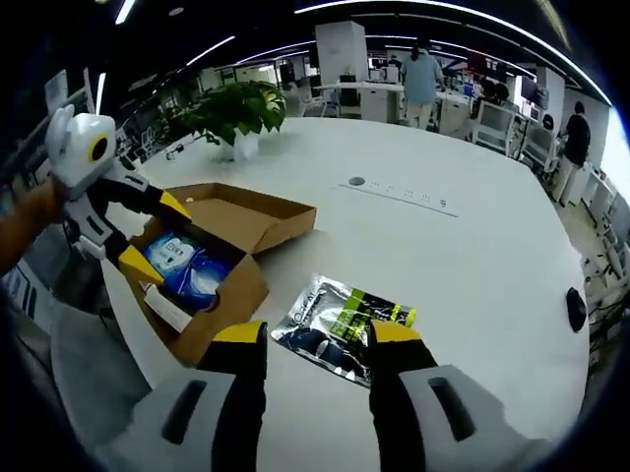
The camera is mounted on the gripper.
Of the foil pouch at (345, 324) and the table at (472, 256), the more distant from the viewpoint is the table.
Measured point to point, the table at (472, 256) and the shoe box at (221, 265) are 42 cm apart.
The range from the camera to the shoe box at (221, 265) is 28 cm.
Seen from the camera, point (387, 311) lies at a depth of 25 cm.
